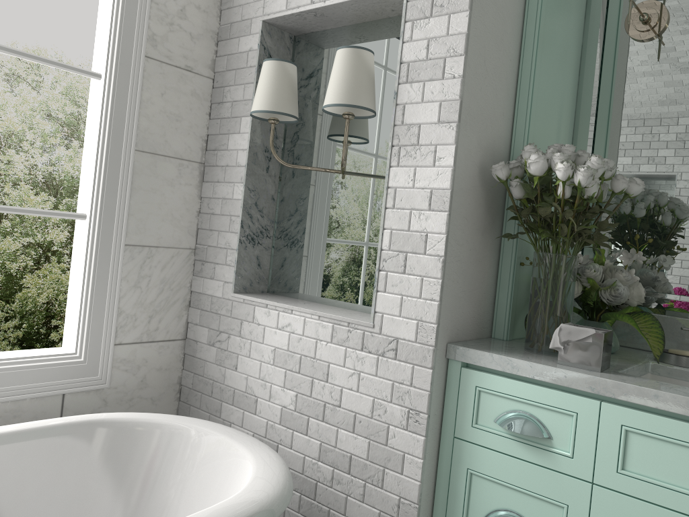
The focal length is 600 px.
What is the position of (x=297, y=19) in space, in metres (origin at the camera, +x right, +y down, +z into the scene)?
(-0.18, -0.83, 2.31)

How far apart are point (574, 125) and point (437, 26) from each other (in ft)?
2.67

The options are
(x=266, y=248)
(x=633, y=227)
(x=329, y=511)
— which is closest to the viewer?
(x=329, y=511)

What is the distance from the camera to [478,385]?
5.73 ft

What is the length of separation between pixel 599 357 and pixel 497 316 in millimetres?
459

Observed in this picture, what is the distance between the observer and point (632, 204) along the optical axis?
2.18 meters

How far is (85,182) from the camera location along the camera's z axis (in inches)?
87.6

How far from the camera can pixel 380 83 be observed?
7.21 feet

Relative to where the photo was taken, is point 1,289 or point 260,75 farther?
point 1,289

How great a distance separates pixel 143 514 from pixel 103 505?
13cm

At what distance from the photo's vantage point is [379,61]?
2206 millimetres

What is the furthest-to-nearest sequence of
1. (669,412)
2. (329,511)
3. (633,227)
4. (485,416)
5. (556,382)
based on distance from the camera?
(633,227), (329,511), (485,416), (556,382), (669,412)

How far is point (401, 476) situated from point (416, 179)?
2.97 ft

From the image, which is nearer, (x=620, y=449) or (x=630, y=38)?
(x=620, y=449)

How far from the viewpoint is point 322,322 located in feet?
6.73

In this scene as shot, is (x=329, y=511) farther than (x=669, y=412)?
Yes

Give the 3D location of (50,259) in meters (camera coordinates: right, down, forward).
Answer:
(-3.50, 0.31, 7.10)

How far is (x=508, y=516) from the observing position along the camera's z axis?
1.65 metres

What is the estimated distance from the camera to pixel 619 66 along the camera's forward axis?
2.25 metres

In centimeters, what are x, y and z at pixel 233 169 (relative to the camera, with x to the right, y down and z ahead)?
(-45, -26, 242)

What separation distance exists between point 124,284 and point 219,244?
1.30 ft

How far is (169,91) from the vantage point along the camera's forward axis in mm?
2388

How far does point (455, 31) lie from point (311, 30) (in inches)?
31.9
